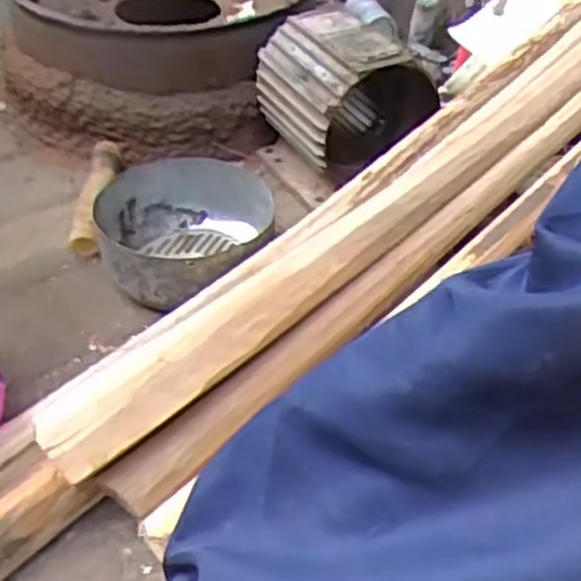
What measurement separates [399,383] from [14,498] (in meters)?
0.401

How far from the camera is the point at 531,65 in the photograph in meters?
0.856

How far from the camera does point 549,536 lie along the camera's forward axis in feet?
0.717

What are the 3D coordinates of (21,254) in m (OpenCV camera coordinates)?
(-0.291, -0.037, 0.868)

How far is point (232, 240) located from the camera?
2.938ft

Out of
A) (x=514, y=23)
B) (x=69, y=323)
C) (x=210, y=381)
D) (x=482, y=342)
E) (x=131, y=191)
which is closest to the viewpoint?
(x=482, y=342)

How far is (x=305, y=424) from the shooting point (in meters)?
0.262

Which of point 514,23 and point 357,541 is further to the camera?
point 514,23

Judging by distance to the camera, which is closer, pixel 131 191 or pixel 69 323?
pixel 69 323

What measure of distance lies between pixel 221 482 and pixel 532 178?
576 mm

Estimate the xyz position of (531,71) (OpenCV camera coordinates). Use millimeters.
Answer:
(267, -241, 843)

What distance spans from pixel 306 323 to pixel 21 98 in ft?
2.074

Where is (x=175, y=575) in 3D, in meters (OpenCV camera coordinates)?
(-0.044, 0.109, 0.289)

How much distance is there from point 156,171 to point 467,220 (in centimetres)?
34.4

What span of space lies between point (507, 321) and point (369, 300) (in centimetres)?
45.0

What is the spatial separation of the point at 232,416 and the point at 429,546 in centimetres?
37.2

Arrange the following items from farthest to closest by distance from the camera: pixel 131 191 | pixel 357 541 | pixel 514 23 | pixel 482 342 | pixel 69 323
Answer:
pixel 514 23 → pixel 131 191 → pixel 69 323 → pixel 357 541 → pixel 482 342

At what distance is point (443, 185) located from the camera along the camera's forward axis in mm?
711

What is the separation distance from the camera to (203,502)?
285mm

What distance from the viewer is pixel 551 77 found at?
32.11 inches

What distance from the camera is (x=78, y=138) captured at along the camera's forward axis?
1014 mm

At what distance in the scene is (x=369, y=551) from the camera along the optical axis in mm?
240

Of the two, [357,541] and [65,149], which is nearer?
[357,541]
